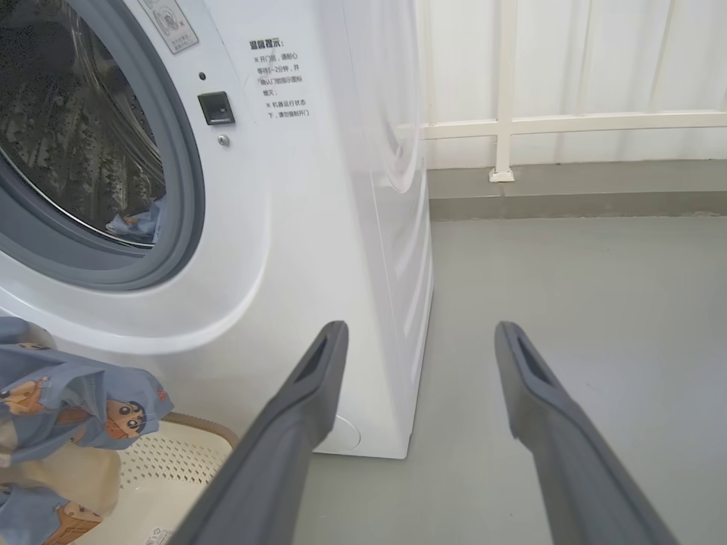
Measure the white railing at pixel (x=606, y=120) to the spot at (x=445, y=63), straight line. I need it in centimetres. No need to be exact.
approximately 42 cm
Using depth, how far is the spot at (x=396, y=37) from the spot at (x=722, y=34) in centimetres? No need to be exact.
approximately 92 cm
Tell me if the spot at (x=445, y=63) is farther away than the spot at (x=396, y=37).
yes
Is the spot at (x=173, y=218) nearer the camera than the white railing at pixel (x=606, y=120), or is it the reverse?
the spot at (x=173, y=218)
How far back from the lens is the spot at (x=538, y=75) in centimetres? No need to be exact.
approximately 87 cm
Say the depth of the spot at (x=448, y=376). I need it in centimetres. No need to be exact.
approximately 59 cm
What's the camera's distance to the spot at (x=722, y=34) in centimetres? No need to be exact.
approximately 73 cm
